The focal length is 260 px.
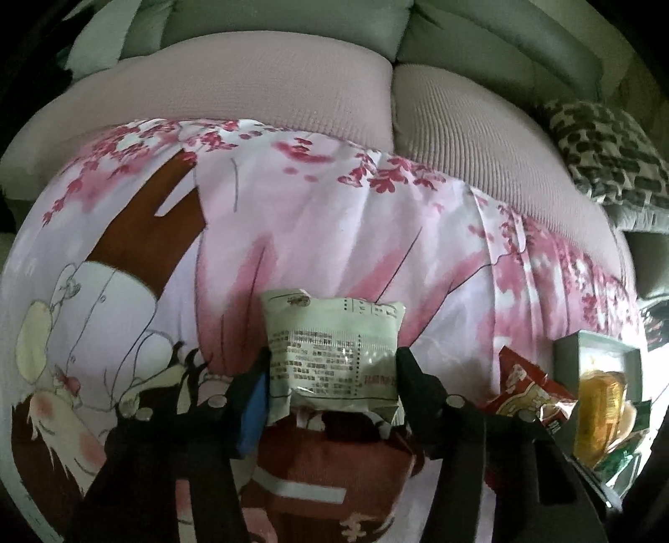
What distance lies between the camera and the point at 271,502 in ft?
0.27

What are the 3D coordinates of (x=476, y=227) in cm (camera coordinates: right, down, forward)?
(12.2, -5.1, 19.2)

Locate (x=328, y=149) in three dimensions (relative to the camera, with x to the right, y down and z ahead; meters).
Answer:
(-0.004, -0.118, 0.197)

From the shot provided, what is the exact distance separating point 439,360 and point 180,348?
0.15m

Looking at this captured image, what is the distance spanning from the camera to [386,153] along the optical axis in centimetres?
21.6

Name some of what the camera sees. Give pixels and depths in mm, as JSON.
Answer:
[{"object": "sofa seat", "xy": [251, 92], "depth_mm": 248}, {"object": "pale green snack packet", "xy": [335, 334], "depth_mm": 107}]

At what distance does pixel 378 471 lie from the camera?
94 mm

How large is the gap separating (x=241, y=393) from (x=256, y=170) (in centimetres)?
15.4

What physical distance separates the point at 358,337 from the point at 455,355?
3.07 inches

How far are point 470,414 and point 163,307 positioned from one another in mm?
150

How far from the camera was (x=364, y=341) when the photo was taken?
0.11 meters

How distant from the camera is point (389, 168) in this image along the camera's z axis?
198 millimetres

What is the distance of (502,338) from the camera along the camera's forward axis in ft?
0.51

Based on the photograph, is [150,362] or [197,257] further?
[197,257]

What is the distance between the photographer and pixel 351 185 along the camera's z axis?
0.18 m

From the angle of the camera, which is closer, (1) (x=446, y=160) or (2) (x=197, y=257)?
(2) (x=197, y=257)

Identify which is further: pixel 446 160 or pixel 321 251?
pixel 446 160

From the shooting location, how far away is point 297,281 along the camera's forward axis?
0.14 metres
